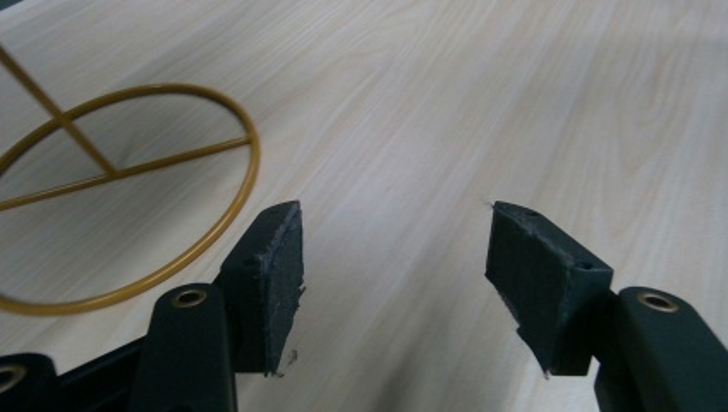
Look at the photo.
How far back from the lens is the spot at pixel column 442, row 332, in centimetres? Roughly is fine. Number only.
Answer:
15
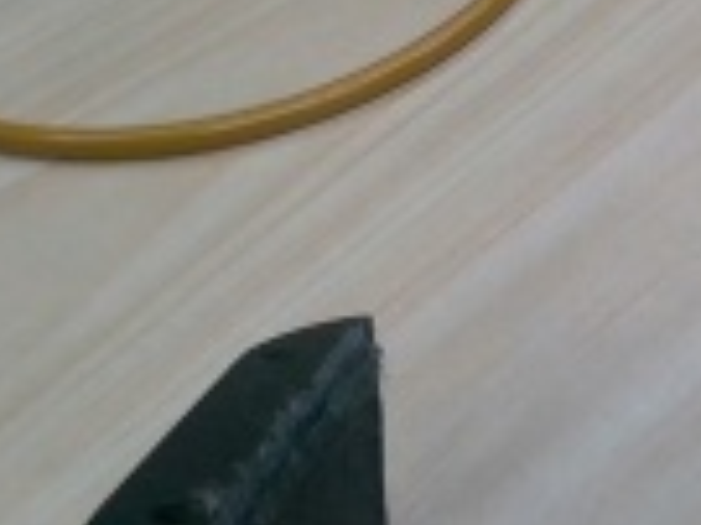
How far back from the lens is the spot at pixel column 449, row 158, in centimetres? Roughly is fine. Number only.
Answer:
20
